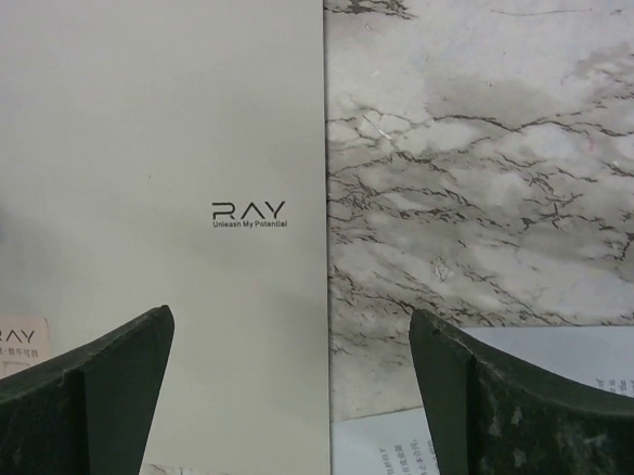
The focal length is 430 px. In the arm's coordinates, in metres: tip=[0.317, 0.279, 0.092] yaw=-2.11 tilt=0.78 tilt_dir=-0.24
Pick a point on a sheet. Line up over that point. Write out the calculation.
Sheet: at (140, 140)
Where the gripper would land: (336, 282)
Gap right in the picture ≈ -0.110 m
Gap up in the picture ≈ 0.077 m
Picture right, in the arm's axes = (cos(yaw), sin(yaw)) = (cos(-2.11), sin(-2.11)) = (-0.513, -0.858)
Picture up, in the arm's axes = (-sin(yaw), cos(yaw)) = (0.858, -0.513)
Move = gap right * picture right + gap up * picture up = -0.110 * (-0.513, -0.858) + 0.077 * (0.858, -0.513) = (0.122, 0.055) m
New position = tip + move = (0.317, 0.279) + (0.122, 0.055) = (0.439, 0.334) m
Distance to move = sqrt(0.122^2 + 0.055^2) = 0.134 m
Already lined up (within 0.02 m)? 0.134 >= 0.02, so no
